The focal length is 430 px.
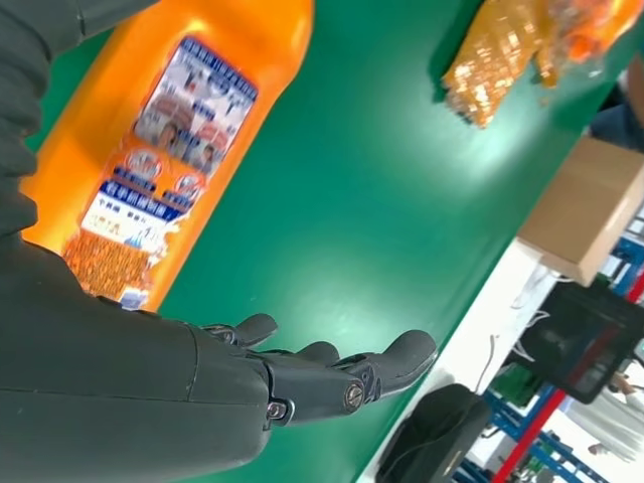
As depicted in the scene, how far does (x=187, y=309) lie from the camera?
33.4cm

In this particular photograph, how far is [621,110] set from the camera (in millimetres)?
698

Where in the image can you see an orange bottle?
(169, 131)

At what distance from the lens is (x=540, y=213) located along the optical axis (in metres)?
0.714

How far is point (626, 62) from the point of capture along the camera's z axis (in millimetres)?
670

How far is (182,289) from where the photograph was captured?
1.058ft

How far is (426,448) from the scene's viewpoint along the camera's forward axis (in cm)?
75.4

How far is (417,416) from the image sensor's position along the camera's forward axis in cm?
78.3
